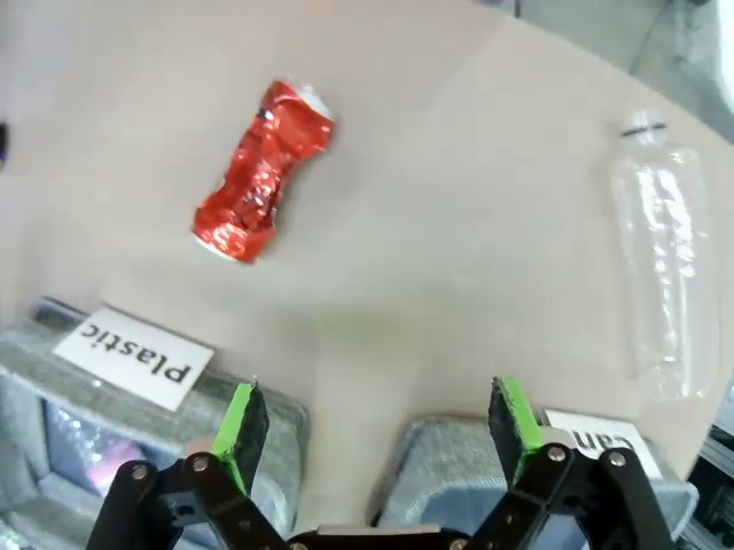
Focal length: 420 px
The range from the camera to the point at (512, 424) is 11.5cm.
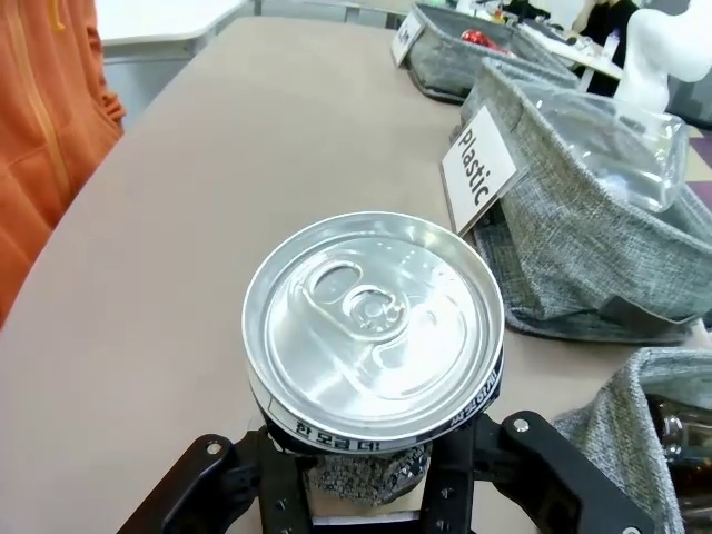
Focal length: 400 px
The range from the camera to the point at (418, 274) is 9.0cm.
